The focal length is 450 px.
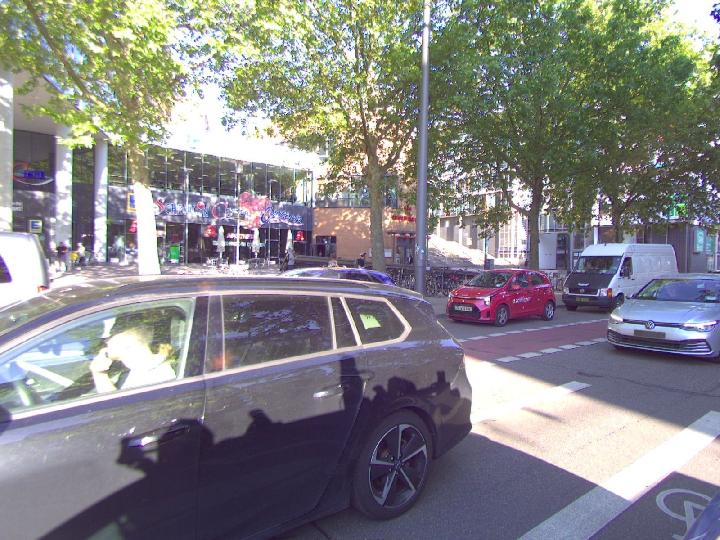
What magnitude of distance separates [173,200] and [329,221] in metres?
14.7

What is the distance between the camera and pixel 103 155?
115 ft

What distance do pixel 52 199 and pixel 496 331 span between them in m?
31.4

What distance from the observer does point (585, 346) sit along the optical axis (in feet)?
27.5

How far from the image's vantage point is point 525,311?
12.1m

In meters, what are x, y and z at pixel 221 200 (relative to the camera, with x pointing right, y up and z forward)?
(-12.63, 6.05, 41.24)

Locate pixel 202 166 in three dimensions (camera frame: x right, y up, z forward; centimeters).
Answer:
(-1397, 888, 4027)

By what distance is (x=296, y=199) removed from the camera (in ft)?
158

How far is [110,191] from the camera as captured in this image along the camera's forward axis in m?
36.2

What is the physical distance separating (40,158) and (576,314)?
42.2 metres

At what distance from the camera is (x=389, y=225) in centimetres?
4507

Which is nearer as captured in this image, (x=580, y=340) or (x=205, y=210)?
(x=580, y=340)

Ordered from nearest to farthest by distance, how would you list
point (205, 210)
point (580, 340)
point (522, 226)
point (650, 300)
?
point (650, 300)
point (580, 340)
point (205, 210)
point (522, 226)

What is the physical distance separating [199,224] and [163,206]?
3.19 m

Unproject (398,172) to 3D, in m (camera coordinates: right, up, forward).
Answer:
(1.60, 3.87, 18.30)

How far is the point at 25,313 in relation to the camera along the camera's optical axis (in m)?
1.91

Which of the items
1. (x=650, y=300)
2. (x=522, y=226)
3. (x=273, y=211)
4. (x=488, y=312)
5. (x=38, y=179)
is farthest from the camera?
(x=522, y=226)

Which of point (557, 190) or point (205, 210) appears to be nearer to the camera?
point (557, 190)

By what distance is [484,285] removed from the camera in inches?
461

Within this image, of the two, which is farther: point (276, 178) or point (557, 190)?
point (276, 178)

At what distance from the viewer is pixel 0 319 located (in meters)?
1.98

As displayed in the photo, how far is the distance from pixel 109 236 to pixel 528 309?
34602mm

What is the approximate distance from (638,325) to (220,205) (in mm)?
38657
